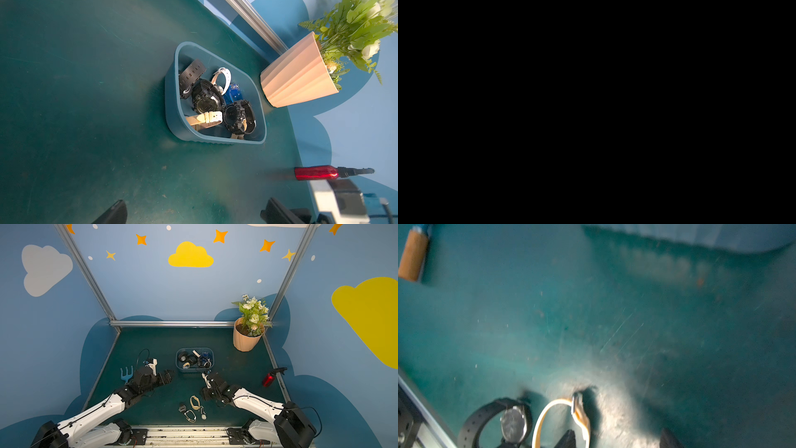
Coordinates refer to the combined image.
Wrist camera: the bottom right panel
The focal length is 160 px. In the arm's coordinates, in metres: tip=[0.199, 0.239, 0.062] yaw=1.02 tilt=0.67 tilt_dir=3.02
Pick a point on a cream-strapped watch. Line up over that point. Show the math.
Cream-strapped watch: at (581, 418)
Where the gripper would land: (632, 420)
Gap right in the picture ≈ -0.043 m
Gap up in the picture ≈ 0.003 m
Picture right, in the arm's axes = (cos(yaw), sin(yaw)) = (cos(1.02), sin(1.02)) = (0.523, 0.852)
Picture up, in the arm's axes = (-sin(yaw), cos(yaw)) = (-0.852, 0.523)
Move = gap right * picture right + gap up * picture up = -0.043 * (0.523, 0.852) + 0.003 * (-0.852, 0.523) = (-0.025, -0.035) m
Goal = tip + move = (0.199, 0.239) + (-0.025, -0.035) = (0.174, 0.204) m
Distance to move = sqrt((-0.025)^2 + (-0.035)^2) = 0.043 m
Lined up already (within 0.02 m)? 0.043 >= 0.02, so no
